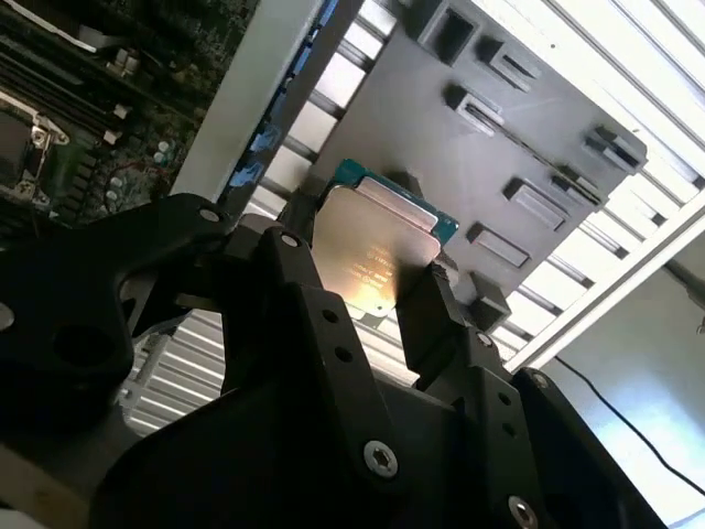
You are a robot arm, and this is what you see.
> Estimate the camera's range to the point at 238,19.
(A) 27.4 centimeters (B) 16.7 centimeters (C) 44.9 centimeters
(A)
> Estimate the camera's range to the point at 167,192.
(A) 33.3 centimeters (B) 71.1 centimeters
(A)
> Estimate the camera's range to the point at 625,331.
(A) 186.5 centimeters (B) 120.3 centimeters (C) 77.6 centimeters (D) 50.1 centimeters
(D)
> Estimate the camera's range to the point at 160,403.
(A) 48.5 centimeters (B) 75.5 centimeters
(A)
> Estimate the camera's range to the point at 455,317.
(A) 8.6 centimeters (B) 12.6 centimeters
(B)
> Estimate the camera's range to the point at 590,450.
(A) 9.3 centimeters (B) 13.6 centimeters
(A)
